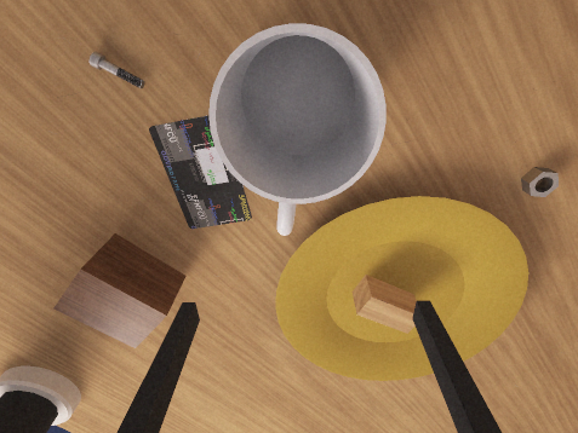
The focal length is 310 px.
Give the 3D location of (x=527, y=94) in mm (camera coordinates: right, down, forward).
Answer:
(158, -81, 201)

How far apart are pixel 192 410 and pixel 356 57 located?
43.8cm

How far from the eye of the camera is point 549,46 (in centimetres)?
18.7

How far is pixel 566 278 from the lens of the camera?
0.904 feet

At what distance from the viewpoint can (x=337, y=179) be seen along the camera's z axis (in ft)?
0.54

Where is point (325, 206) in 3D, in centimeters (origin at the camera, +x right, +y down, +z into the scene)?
(2.9, -0.8, 24.7)

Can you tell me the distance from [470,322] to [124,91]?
0.35 m

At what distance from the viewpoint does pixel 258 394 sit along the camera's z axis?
376 mm

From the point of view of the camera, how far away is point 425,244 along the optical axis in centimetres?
25.7

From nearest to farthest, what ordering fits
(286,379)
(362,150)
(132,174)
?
(362,150), (132,174), (286,379)

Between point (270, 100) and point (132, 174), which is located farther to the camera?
point (132, 174)

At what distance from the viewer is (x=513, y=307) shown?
275mm

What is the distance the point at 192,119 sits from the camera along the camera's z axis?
0.707ft

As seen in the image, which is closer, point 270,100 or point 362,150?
point 362,150

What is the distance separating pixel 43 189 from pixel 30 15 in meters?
0.12

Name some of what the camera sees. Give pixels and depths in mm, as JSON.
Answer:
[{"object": "card", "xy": [199, 174], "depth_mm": 236}, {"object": "block", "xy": [384, 304], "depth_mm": 254}, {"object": "nut", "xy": [543, 185], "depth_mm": 228}, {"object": "mug", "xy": [297, 115], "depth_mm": 209}, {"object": "bolt", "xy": [114, 69], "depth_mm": 196}, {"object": "plate", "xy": [411, 260], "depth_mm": 266}]

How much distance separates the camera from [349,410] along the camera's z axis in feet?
1.27

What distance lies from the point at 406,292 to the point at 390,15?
0.718 ft
